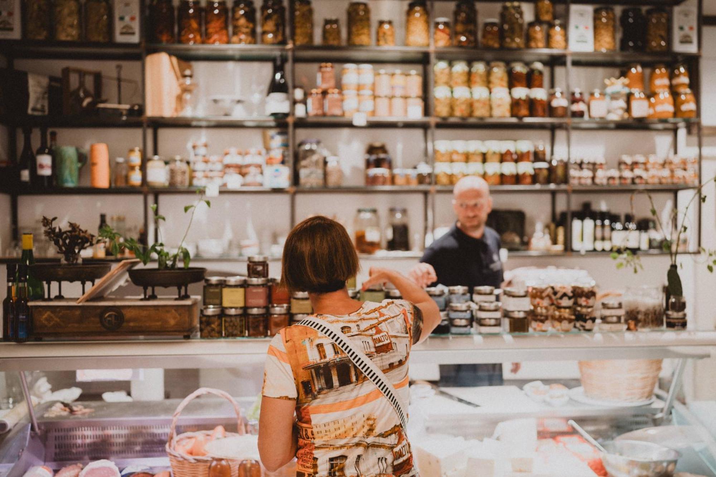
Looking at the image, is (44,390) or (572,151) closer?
(44,390)

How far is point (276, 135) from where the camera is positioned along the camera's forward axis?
13.6 ft

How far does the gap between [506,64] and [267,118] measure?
184 cm

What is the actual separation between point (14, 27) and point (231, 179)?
1741mm

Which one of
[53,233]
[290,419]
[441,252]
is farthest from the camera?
[441,252]

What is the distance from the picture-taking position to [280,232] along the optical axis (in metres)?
4.36

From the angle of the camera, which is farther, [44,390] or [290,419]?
[44,390]

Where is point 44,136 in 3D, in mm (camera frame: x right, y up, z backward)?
(-2102, 687, -3998)

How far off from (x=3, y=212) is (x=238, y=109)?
1.74 metres

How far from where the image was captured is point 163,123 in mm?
4184

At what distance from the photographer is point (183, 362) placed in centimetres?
173

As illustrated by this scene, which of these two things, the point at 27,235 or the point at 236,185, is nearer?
the point at 27,235

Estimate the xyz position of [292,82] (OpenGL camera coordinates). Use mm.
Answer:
(-441, 1056, -4020)

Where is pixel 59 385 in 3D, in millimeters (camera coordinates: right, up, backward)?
(-971, -477, -1937)

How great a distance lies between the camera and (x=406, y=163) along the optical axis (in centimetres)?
449

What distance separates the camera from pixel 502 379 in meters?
2.20

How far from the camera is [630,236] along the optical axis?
4.37m

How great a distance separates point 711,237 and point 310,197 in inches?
124

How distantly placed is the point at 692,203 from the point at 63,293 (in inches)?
177

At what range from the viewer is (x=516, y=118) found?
422 cm

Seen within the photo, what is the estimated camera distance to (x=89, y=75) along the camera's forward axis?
4129mm

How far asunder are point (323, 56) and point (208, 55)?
823 millimetres

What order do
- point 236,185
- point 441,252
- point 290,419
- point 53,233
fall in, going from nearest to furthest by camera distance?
point 290,419, point 53,233, point 441,252, point 236,185
